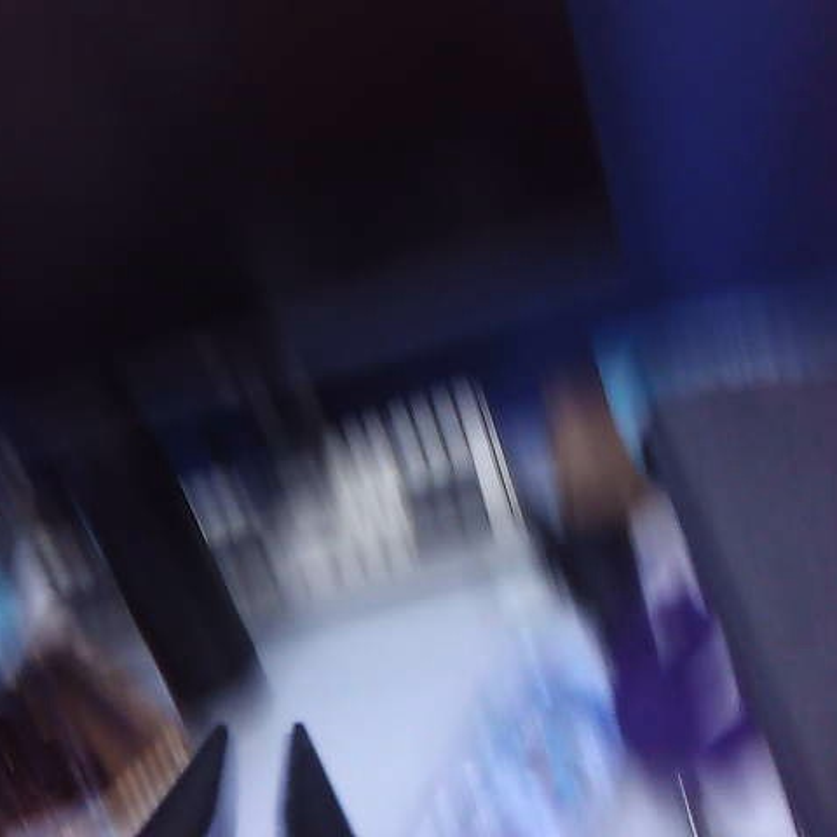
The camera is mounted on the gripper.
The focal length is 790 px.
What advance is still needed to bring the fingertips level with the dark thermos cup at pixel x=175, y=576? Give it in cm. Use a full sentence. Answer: The fingertips would come level with the dark thermos cup at pixel x=175, y=576 after a forward move of 32.3 cm.
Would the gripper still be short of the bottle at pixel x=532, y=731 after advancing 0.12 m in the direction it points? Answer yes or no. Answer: yes
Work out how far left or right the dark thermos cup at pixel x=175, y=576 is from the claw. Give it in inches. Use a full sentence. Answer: The lateral shift required before the jaws line up with the dark thermos cup at pixel x=175, y=576 is 4.0 in to the left.
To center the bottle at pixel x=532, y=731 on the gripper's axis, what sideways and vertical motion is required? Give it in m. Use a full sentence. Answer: Aligning the claw with the bottle at pixel x=532, y=731 in the gripper's own frame takes 0.118 m to the right and 0.308 m down.
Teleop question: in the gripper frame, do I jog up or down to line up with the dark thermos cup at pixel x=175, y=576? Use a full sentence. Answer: In the gripper frame, pointing straight at the dark thermos cup at pixel x=175, y=576 requires the gripper to move down.
